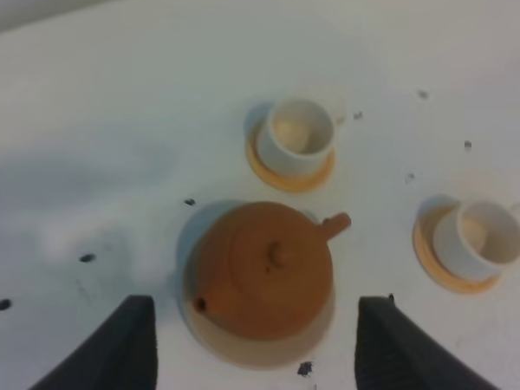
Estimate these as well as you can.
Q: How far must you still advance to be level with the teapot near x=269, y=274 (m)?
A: 0.156
